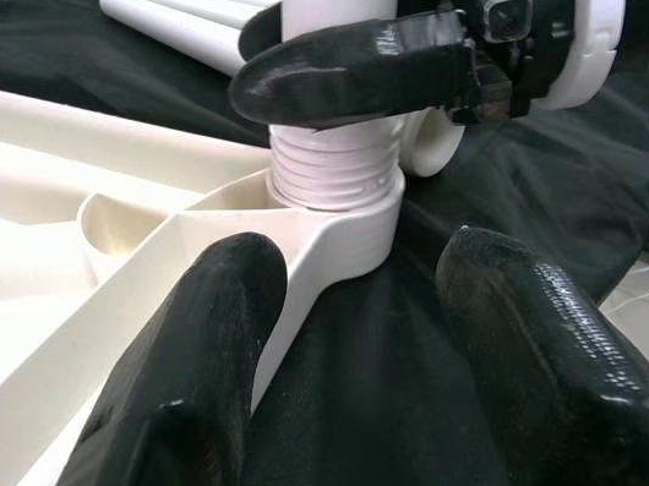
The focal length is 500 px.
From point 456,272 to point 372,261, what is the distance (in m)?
0.122

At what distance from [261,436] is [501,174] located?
0.199 m

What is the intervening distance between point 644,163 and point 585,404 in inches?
12.29

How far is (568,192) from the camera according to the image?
0.918 ft

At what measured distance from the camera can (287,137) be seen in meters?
0.180

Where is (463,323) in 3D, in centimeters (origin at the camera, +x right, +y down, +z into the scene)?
(2.5, 1.4, 8.9)

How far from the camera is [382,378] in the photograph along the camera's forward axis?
184 millimetres

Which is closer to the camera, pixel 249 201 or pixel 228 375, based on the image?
pixel 228 375

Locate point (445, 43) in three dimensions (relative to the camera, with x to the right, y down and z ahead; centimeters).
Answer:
(3.2, -5.3, 13.1)

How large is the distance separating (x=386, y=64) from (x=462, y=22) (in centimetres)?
2.5

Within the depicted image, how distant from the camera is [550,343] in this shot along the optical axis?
0.063 metres

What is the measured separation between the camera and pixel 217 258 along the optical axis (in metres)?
0.084

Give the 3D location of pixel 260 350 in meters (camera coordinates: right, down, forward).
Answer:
(-0.011, 0.018, 0.084)

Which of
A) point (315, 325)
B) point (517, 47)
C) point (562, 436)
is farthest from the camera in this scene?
point (315, 325)

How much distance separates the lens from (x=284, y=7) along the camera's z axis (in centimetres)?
15.5

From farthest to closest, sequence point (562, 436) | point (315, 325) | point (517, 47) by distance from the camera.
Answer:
point (315, 325) → point (517, 47) → point (562, 436)

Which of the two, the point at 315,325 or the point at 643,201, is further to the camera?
the point at 643,201

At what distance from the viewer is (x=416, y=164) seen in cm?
24.3

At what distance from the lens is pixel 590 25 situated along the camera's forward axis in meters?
0.131

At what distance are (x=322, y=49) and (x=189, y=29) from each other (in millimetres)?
248

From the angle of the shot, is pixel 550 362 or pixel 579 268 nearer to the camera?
pixel 550 362

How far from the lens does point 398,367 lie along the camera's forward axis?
0.615ft

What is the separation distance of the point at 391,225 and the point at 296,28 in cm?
9.0
